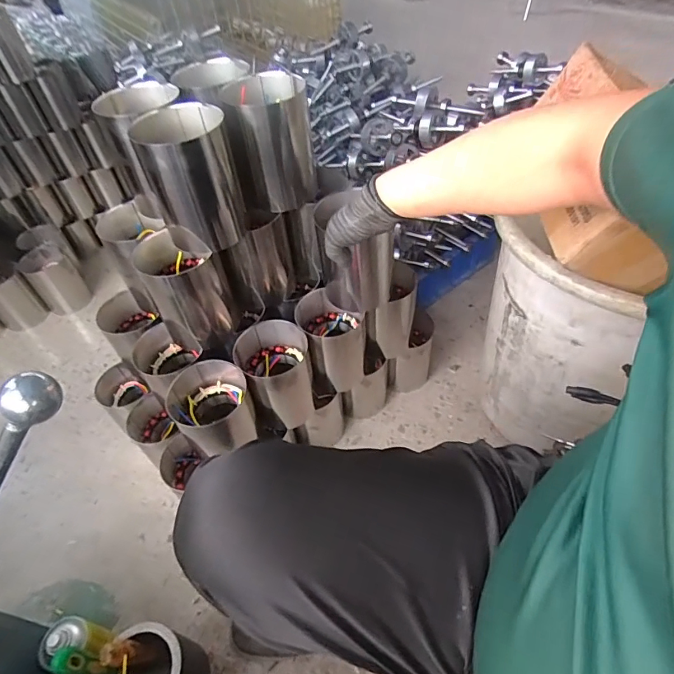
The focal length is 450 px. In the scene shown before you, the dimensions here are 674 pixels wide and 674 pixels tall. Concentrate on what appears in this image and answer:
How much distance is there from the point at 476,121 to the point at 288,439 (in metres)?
0.826

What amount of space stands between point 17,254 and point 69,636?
1093 mm

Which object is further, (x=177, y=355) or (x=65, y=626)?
(x=177, y=355)

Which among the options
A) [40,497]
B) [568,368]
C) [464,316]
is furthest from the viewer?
[464,316]

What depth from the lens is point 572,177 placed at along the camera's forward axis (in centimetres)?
39.5

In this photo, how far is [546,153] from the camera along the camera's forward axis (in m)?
0.411

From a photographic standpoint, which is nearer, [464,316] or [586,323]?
[586,323]

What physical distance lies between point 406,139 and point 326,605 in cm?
99.0

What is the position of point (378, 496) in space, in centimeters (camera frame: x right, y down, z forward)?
(3.3, 12.9, 36.0)

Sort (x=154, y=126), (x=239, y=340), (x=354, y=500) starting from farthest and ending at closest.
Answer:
(x=239, y=340)
(x=154, y=126)
(x=354, y=500)

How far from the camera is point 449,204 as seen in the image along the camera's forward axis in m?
0.520

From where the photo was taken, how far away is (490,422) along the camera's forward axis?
3.115 feet

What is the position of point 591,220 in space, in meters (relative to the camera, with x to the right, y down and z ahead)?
(0.285, -0.130, 0.497)

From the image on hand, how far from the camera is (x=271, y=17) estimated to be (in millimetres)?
2125

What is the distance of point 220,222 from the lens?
64.5 cm

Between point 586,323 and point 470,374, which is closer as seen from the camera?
point 586,323

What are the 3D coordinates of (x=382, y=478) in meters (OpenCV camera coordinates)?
(0.038, 0.120, 0.376)

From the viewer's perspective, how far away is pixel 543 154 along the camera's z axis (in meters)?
0.413

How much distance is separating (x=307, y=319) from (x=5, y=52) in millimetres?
1021

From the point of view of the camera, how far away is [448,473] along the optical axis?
1.387 feet

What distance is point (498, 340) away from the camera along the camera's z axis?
78.2 centimetres

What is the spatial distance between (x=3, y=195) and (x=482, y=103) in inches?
55.07

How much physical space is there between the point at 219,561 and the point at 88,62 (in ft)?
5.517
